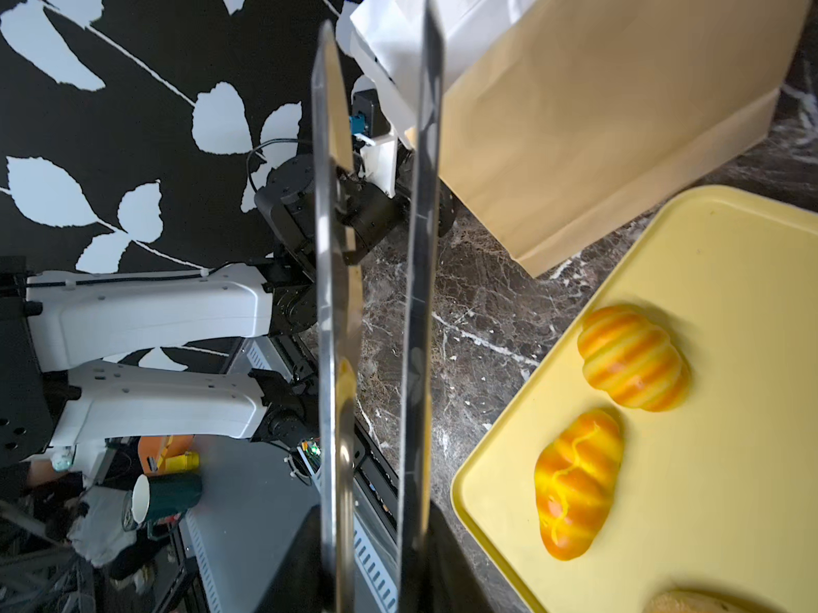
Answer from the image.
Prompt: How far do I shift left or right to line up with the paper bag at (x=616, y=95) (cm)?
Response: 15.1 cm right

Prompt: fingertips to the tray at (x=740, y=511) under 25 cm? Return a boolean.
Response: false

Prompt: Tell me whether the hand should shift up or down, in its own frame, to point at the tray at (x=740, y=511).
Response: down

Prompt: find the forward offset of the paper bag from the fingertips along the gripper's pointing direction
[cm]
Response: 18.7 cm

